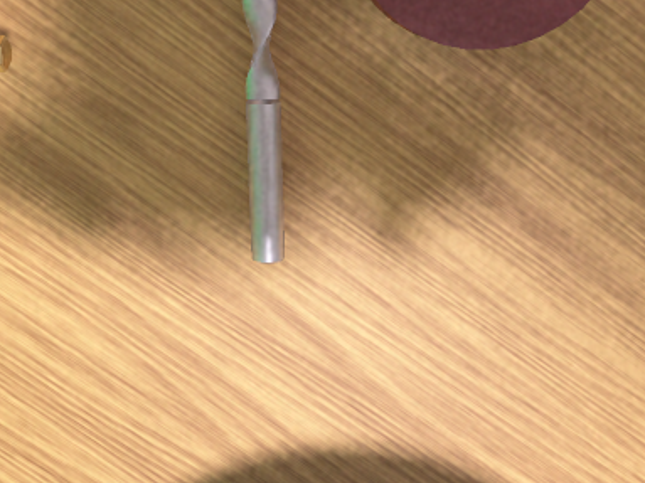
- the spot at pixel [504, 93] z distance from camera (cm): 21.6
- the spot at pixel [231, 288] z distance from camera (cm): 23.0
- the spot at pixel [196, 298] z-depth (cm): 23.1
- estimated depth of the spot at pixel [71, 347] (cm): 23.4
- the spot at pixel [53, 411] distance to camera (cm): 24.0
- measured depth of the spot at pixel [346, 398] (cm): 24.0
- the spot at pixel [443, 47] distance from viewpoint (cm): 21.3
